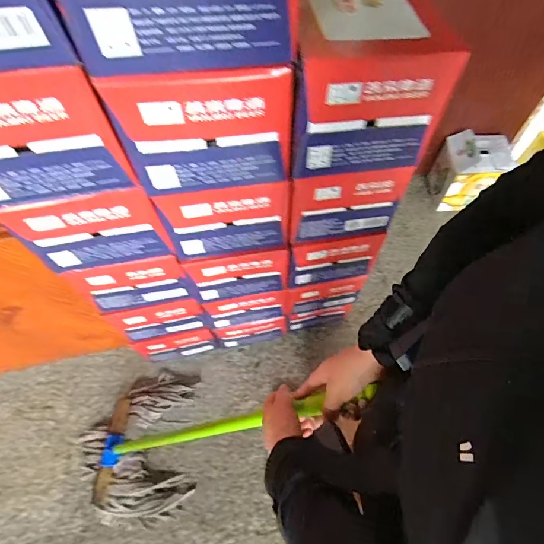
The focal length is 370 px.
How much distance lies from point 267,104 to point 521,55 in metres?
1.430

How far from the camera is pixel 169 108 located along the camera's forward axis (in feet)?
1.531

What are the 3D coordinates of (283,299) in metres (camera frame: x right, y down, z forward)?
(0.042, 0.074, 1.124)

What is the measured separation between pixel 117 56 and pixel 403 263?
1.451m

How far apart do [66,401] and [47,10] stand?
1.343 meters

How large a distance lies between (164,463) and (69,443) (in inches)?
12.56

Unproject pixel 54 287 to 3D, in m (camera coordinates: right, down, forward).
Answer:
(-0.508, 0.025, 0.975)

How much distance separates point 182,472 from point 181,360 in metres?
0.341

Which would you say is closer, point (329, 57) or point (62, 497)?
point (329, 57)

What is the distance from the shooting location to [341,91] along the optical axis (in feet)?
1.551

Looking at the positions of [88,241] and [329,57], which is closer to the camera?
[329,57]

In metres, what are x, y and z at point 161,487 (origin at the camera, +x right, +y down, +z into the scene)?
(-0.321, 0.643, 1.295)

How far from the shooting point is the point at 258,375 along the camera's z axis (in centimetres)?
142.6

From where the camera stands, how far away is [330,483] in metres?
0.404

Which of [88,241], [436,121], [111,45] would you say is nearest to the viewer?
[111,45]

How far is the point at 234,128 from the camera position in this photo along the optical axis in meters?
0.510

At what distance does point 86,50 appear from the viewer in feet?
1.291

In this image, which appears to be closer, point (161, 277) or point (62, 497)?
point (161, 277)

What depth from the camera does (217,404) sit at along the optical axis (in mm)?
1398

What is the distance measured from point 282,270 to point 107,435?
0.857 m

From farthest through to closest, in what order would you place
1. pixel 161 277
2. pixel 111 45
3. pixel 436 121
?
1. pixel 161 277
2. pixel 436 121
3. pixel 111 45

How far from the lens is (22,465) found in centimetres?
136.6

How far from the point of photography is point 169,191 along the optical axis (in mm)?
622
